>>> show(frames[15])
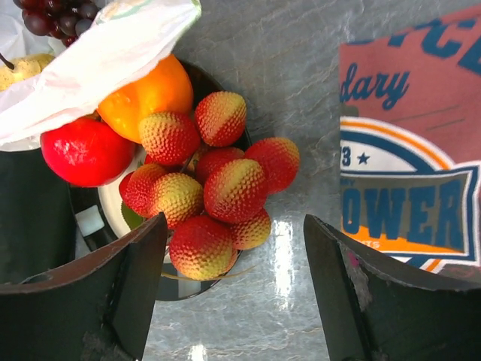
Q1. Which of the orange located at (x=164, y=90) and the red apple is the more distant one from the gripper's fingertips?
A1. the red apple

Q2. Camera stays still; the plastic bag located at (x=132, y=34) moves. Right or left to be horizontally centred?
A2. right

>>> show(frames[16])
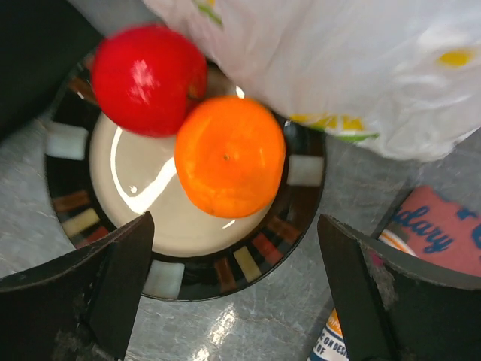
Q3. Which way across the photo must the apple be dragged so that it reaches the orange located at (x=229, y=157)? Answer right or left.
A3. right

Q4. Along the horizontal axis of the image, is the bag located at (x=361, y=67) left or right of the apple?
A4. right

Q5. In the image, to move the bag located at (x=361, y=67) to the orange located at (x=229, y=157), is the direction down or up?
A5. down

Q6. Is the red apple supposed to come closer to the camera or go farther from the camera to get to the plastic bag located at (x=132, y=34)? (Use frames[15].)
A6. closer

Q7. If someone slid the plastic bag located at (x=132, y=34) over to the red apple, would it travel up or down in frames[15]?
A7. down

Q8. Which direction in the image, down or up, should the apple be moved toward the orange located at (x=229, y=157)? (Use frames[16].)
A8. down

